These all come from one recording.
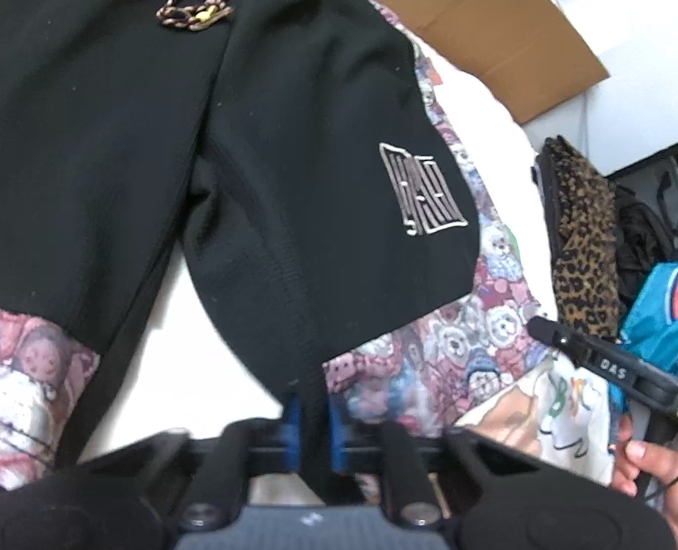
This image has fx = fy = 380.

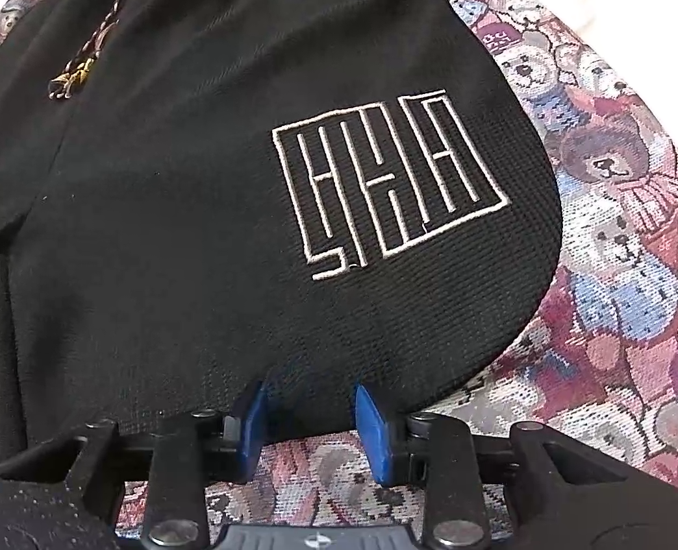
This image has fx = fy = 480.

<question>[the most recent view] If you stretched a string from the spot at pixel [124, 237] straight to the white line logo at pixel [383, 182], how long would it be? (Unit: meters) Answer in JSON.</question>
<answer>{"result_m": 0.121}</answer>
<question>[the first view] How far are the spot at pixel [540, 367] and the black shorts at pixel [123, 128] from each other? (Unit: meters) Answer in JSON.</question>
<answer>{"result_m": 0.401}</answer>
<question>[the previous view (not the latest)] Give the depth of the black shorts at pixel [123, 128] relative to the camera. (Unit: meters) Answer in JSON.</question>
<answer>{"result_m": 0.158}</answer>
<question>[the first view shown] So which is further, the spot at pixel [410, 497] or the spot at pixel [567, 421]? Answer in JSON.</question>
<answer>{"result": "spot at pixel [567, 421]"}</answer>
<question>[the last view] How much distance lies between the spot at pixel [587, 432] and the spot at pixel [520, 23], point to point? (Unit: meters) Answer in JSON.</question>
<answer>{"result_m": 0.199}</answer>
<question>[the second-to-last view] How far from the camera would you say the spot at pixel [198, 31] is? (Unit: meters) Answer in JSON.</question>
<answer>{"result_m": 0.213}</answer>
